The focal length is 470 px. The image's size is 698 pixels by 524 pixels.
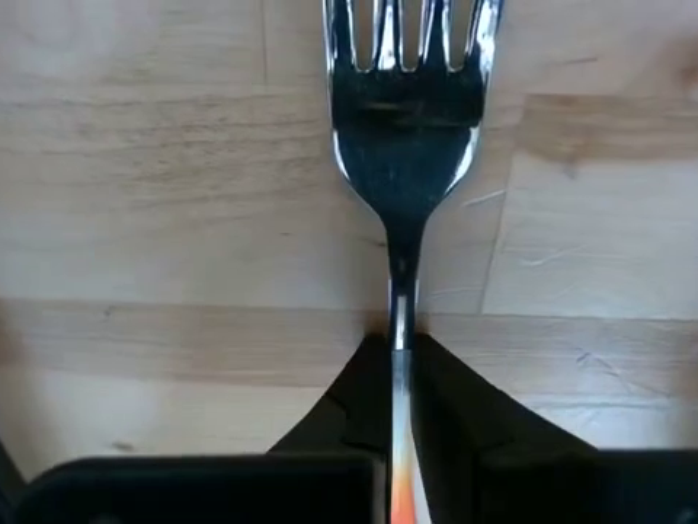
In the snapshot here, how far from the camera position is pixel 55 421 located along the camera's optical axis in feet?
0.437

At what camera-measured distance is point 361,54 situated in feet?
0.238

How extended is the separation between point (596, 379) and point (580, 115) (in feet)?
0.198

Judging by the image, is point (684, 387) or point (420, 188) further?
point (684, 387)

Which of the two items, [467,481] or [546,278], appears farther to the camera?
[546,278]

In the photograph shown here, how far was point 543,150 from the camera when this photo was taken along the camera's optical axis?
0.253 ft

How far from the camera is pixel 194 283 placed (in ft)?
0.337

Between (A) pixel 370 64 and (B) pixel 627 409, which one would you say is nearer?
(A) pixel 370 64

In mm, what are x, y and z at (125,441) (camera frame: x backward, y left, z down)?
(-135, 65, 52)

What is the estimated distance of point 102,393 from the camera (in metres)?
0.125

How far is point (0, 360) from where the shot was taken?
0.402 ft

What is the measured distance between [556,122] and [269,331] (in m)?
0.072

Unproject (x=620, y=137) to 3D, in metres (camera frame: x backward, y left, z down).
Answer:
(-0.076, -0.044, -0.020)

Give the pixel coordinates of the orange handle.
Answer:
(399, 497)

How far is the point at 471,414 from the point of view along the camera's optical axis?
0.219ft

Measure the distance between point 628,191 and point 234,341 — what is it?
8.7 centimetres

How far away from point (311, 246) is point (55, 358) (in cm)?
7.8

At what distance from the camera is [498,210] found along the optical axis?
0.273ft
